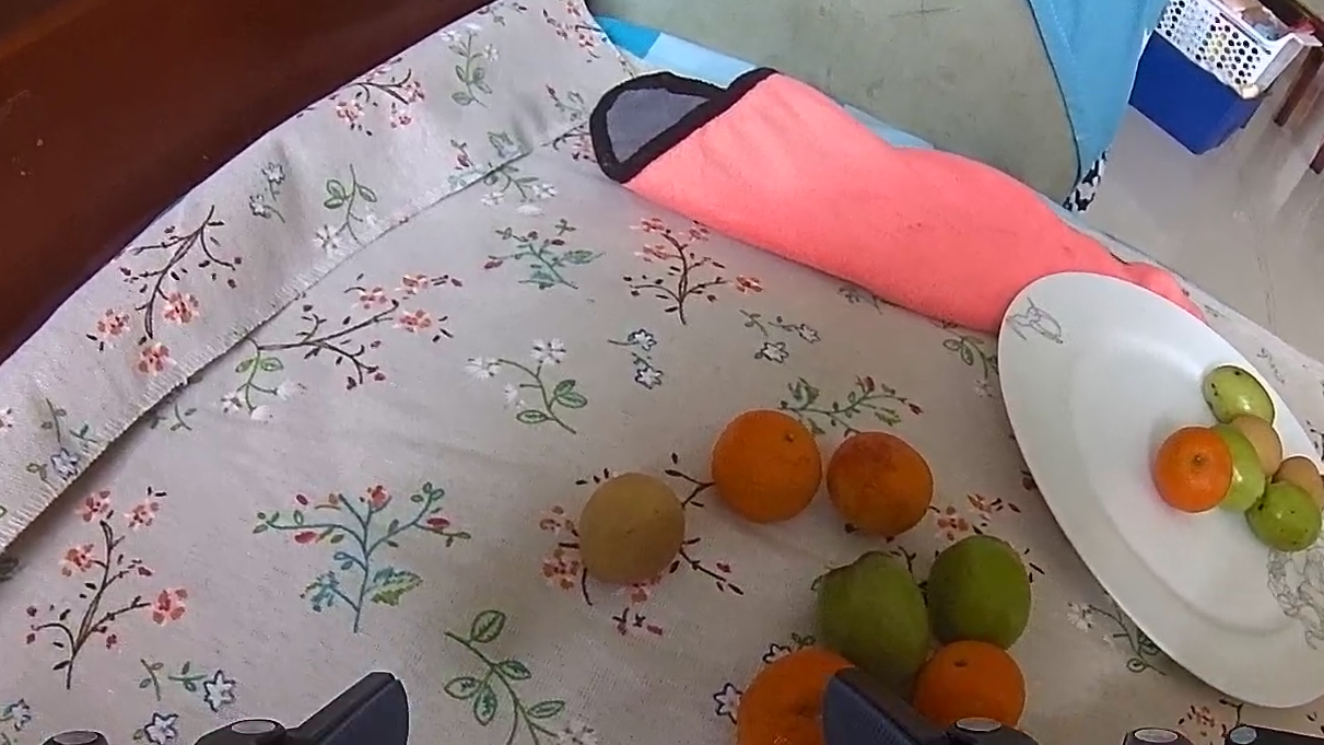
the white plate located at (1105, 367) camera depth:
29.4 cm
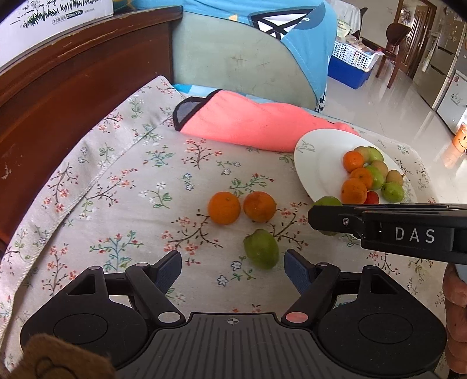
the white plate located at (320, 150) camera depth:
28.2 cm
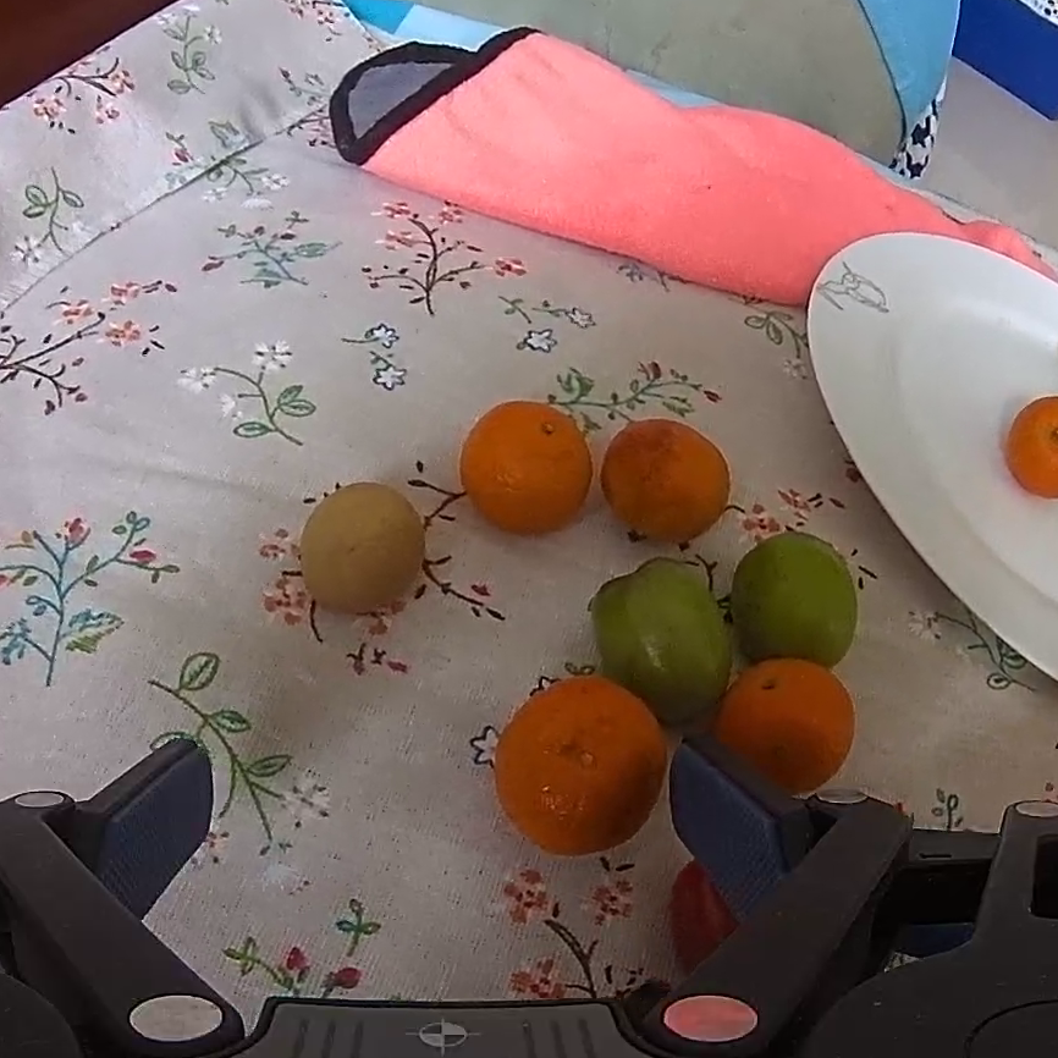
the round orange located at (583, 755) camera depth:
16.3 cm
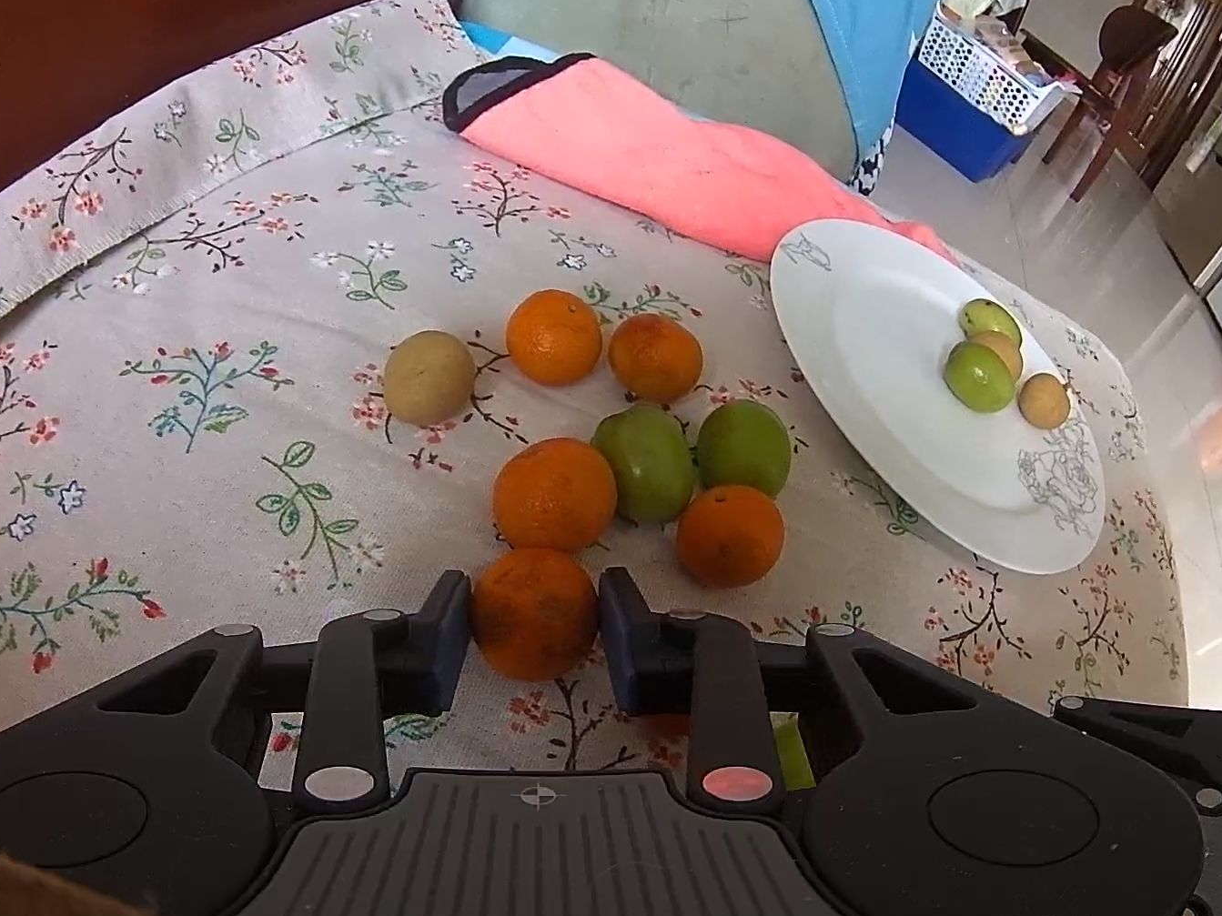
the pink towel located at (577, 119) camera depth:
30.2 cm
